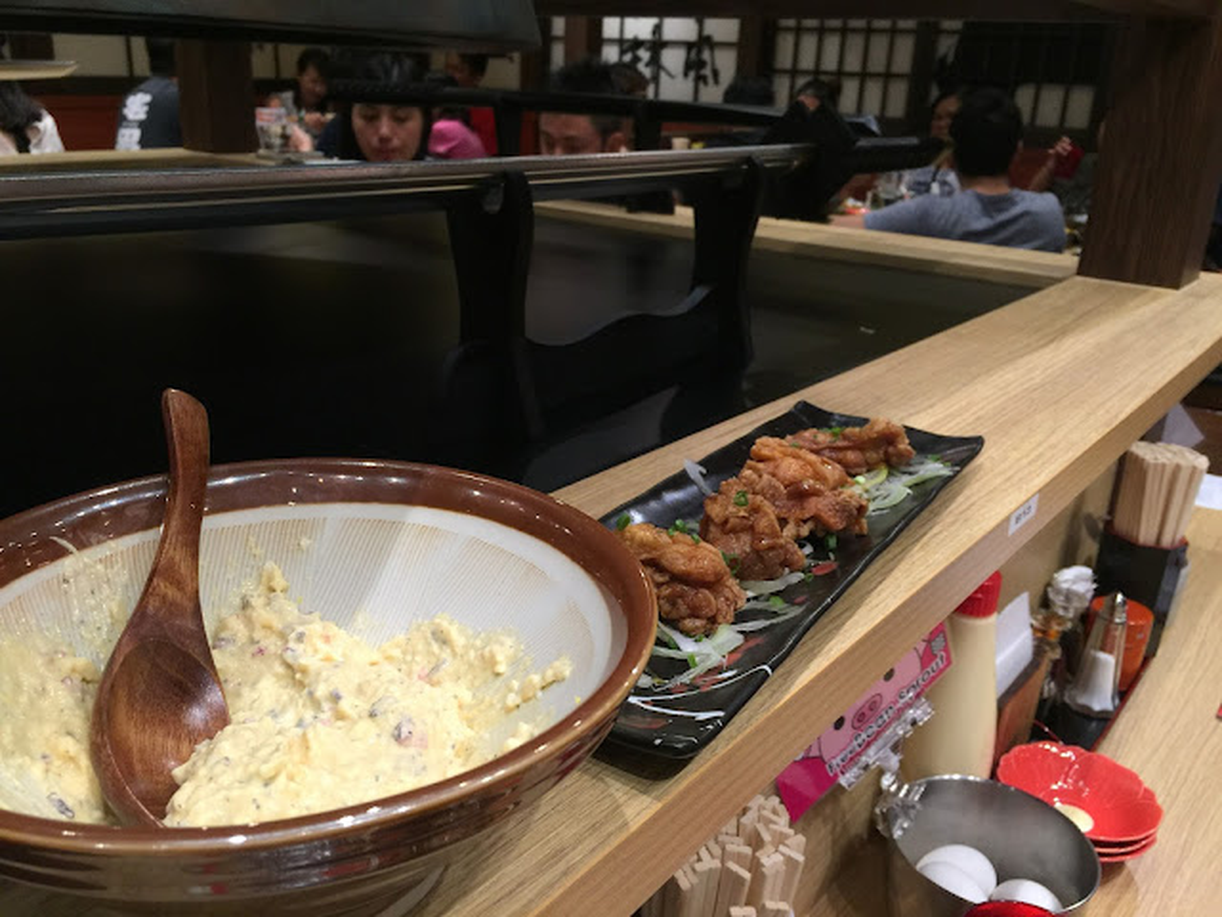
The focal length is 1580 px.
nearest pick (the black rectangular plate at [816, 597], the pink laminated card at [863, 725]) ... black rectangular plate
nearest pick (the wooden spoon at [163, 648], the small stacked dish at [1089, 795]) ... wooden spoon
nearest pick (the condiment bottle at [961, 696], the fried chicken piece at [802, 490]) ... fried chicken piece
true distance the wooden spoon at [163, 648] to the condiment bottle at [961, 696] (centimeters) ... 63
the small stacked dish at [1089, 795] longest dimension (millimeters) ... 118
